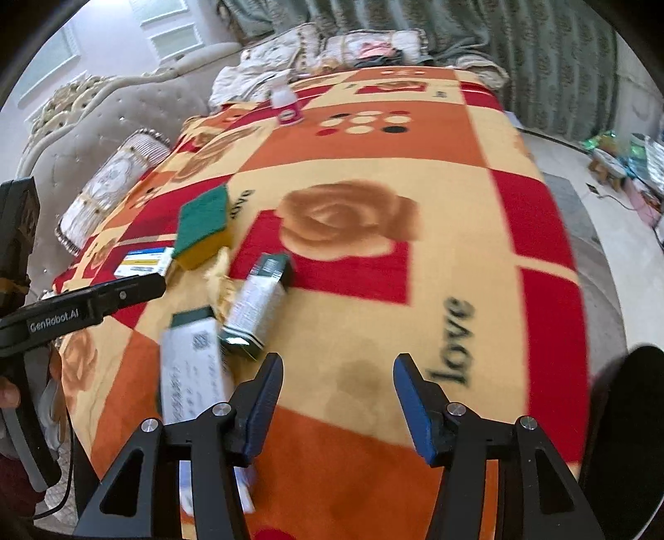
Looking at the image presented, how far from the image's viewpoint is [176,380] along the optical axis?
0.13 metres

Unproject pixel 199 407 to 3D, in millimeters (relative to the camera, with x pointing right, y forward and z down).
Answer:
(-79, 125, 66)

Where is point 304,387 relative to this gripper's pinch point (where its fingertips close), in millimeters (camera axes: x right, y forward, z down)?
(-19, 17, 19)

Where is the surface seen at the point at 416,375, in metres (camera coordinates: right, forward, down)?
(0.033, 0.096, 0.032)

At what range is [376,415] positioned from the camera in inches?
5.04

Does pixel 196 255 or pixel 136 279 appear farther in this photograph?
pixel 196 255

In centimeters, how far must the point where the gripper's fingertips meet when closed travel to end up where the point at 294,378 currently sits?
3.6

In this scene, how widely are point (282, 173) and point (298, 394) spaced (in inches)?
10.17

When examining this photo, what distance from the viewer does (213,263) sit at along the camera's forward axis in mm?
229

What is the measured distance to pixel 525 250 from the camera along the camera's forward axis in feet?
0.51

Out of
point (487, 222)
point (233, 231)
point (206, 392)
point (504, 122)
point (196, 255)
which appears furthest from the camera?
point (504, 122)

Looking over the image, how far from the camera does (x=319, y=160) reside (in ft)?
0.94

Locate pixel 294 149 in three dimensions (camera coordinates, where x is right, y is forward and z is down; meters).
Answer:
(-0.057, 0.321, -0.208)

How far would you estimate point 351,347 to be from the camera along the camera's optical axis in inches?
6.03

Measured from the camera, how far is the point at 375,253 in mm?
187

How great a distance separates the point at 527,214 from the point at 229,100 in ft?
5.09

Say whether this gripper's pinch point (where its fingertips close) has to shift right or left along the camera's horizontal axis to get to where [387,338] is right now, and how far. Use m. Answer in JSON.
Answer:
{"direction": "right", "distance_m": 0.031}

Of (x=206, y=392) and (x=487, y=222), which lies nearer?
(x=206, y=392)

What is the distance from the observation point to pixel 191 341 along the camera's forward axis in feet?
0.49

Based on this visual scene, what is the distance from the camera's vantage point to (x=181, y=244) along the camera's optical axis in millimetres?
220

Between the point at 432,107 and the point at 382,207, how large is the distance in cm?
30.7

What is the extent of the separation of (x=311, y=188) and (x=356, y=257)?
11.4cm

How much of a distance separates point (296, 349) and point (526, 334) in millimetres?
148

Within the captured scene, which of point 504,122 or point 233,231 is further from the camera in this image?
point 504,122

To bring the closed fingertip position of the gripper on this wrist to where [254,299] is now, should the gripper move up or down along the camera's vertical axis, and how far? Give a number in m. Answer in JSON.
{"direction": "up", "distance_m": 0.034}

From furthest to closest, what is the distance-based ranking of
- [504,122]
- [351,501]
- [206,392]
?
[504,122]
[206,392]
[351,501]

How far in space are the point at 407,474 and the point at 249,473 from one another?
0.288ft
